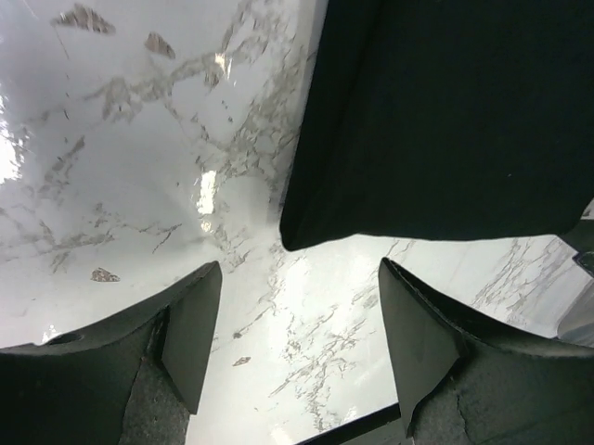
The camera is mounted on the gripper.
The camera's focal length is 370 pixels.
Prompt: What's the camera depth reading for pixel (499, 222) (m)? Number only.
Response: 0.255

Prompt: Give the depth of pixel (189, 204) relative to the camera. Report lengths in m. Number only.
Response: 0.145

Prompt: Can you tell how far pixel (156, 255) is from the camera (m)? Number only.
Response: 0.151

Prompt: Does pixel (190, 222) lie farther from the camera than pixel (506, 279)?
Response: no

